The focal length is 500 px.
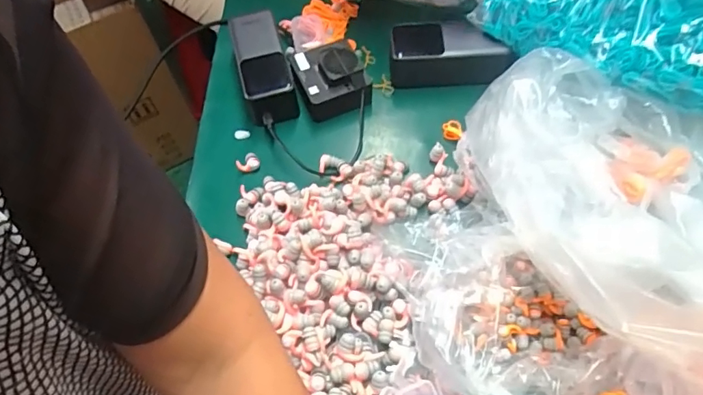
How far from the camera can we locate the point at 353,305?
416 mm

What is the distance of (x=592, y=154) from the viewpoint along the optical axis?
0.385 meters

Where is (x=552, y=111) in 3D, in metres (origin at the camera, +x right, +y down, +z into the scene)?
(0.162, -0.069, 0.401)

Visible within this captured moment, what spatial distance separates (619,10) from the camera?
472mm

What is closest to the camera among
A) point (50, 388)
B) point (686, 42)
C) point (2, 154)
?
point (2, 154)

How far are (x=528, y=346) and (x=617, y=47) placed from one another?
0.284 m

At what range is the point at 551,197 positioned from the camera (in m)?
0.356

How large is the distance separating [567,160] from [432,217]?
0.137m

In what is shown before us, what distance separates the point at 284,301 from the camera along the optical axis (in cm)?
41.8

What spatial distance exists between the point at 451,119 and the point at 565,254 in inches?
9.82

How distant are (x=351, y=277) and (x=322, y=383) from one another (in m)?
0.088

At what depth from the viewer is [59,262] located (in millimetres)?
212

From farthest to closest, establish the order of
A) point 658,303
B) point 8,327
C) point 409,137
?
1. point 409,137
2. point 658,303
3. point 8,327

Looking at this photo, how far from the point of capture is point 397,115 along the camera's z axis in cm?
54.7

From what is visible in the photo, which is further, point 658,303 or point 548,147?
point 548,147

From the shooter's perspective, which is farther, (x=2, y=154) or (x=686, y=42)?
(x=686, y=42)

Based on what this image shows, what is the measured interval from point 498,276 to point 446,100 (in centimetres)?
22.5

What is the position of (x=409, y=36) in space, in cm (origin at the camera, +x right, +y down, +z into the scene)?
(6.6, -18.3, 56.2)

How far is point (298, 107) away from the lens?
0.550 meters

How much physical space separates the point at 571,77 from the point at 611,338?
24.0 cm

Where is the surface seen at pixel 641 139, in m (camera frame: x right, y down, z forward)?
(0.269, -0.054, 0.459)

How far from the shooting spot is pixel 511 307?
1.357ft

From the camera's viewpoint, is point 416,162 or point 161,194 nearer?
point 161,194
